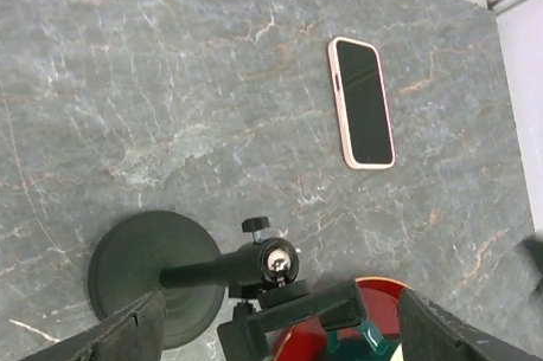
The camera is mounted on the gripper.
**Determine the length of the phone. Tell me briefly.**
Estimated 155 mm.

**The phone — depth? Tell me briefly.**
It's roughly 543 mm from the lens.

